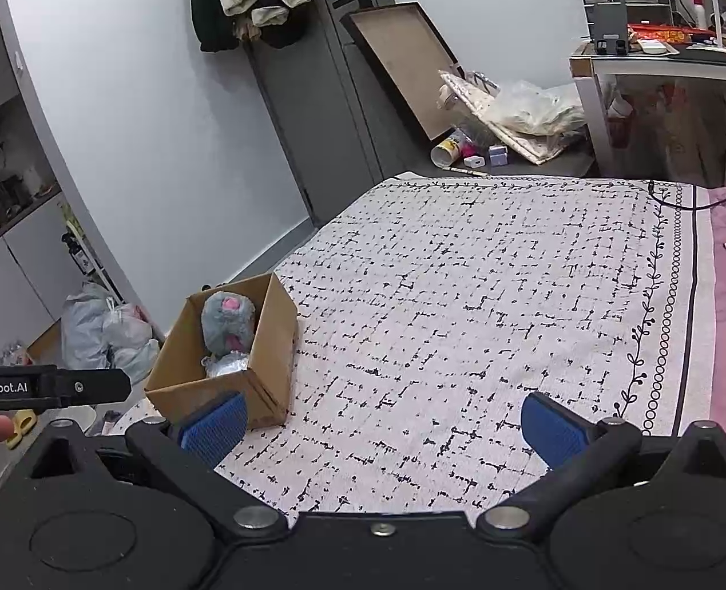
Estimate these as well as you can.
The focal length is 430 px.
Could you work out the distance between the point at x=128, y=118 and the point at x=399, y=86? (in centimetres) -> ~99.8 cm
Need to know if the point at x=346, y=50 is further from the camera than the point at x=399, y=86. Yes or no? -> yes
Depth difference? the point at x=127, y=288 vs. the point at x=706, y=119. (in centimetres) -> It's 78.2 cm farther away.
Distance of the point at x=127, y=288 relative to the point at x=706, y=119? (in centimetres) -> Roughly 190.0 cm in a straight line.
distance from camera to the point at x=163, y=382? (in centimetres) -> Estimated at 49.7 cm.
Estimate, in the real 3D scene, the distance from the point at x=496, y=251 to the point at x=346, y=50. (in centimetres) -> I get 113.2 cm.
